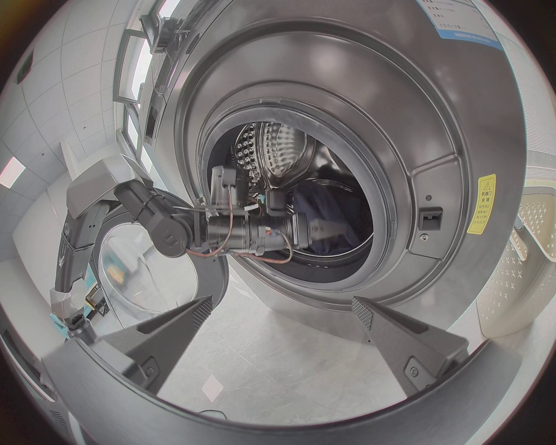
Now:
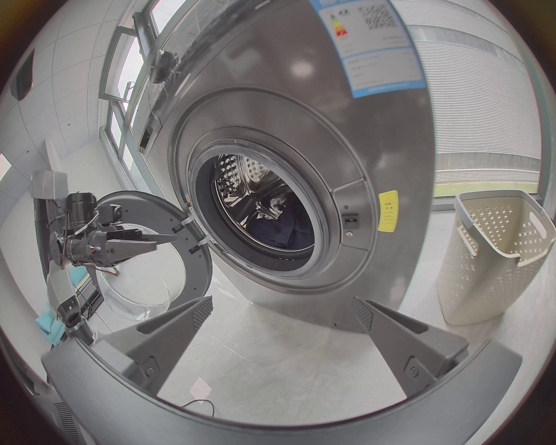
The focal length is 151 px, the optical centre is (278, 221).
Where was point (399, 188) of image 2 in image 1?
[498, 172]
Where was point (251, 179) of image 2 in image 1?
[272, 173]
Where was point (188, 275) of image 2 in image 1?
[200, 281]
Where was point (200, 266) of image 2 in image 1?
[214, 271]
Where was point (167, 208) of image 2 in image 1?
[177, 205]
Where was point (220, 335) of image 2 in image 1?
[236, 343]
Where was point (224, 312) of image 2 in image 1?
[241, 318]
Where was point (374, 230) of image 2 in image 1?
[460, 232]
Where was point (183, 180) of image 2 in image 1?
[193, 169]
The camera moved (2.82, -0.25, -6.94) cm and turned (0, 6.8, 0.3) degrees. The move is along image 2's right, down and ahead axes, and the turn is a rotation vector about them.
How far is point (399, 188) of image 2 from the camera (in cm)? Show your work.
In image 1: (498, 172)
Lens distortion: too large to triangulate
Estimated depth ≈ 12.2 cm
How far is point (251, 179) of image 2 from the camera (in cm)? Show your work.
In image 1: (272, 173)
Lens distortion: small
Without the rotation = (272, 173) rotated by (0, -6.8, -0.3) degrees = (254, 173)
Shift in y = 173 − 179 = -6 px, too small to triangulate
Estimated depth ≈ 59.2 cm
